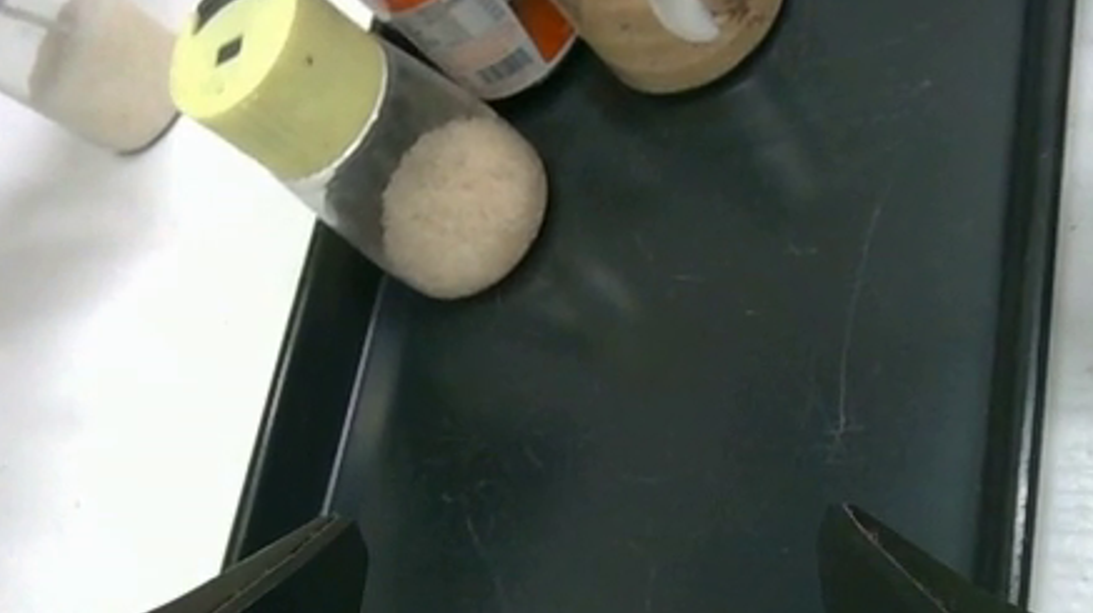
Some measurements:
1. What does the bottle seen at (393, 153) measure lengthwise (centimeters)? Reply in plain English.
around 11.4cm
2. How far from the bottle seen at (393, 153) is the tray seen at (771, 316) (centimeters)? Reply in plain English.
Looks like 11.5cm.
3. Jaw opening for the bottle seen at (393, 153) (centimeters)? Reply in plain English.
5.2cm wide.
